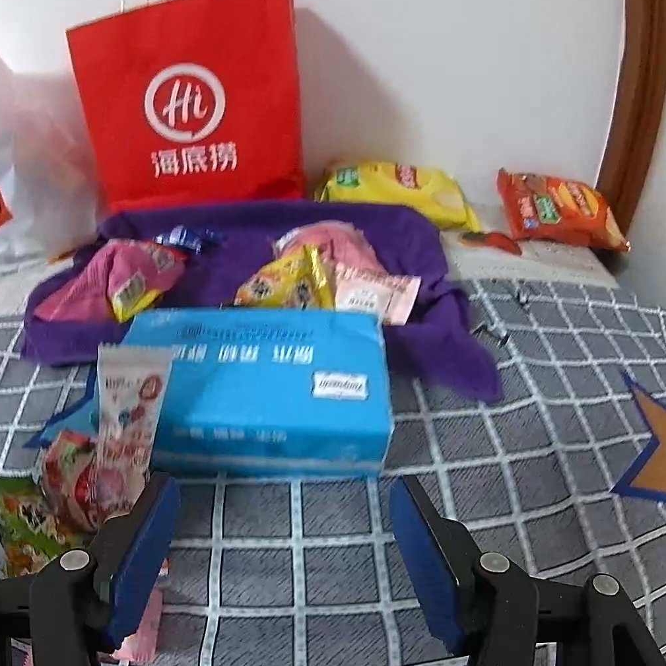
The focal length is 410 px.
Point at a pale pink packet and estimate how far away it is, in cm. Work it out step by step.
Pixel: (376, 291)
Opposite edges: (335, 289), (414, 302)
Span in pixels = sqrt((414 - 335)**2 + (302 - 289)**2) = 80 px
Physical span ~ 6.0 cm
Distance = focal length * physical span / span in pixels = 410 * 6.0 / 80 = 30.8 cm
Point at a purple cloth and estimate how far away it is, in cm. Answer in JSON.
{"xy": [416, 238], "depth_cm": 35.1}
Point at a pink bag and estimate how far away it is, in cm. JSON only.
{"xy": [92, 284], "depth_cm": 27.5}
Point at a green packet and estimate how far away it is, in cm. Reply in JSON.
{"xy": [20, 522], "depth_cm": 15.8}
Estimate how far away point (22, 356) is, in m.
0.307
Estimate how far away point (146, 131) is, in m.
0.350
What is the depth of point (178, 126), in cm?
34.7
